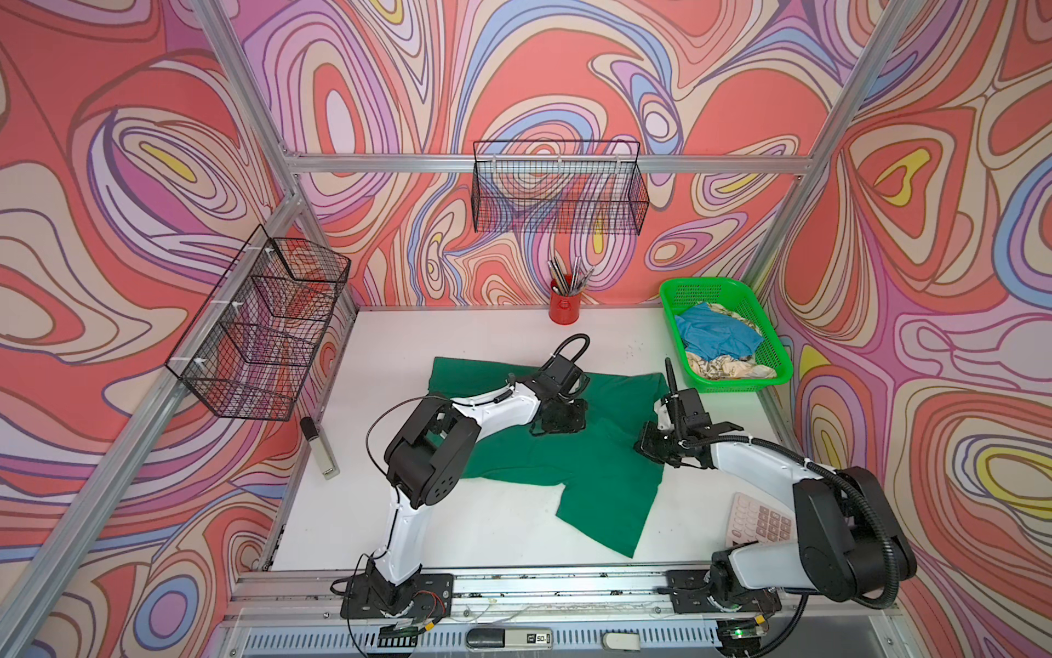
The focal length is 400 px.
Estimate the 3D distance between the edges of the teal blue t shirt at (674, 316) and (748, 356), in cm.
22.3
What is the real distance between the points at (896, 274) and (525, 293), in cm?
86.1
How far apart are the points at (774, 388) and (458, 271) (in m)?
0.949
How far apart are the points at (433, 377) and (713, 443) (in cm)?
69.5
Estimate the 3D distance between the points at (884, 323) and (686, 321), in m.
0.432
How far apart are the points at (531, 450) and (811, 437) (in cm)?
67.1
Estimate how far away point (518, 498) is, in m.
0.876
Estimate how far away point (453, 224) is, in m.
1.064
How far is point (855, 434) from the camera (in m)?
0.823
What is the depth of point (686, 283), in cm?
119.5
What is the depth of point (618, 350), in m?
1.156
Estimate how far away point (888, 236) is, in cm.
74.8
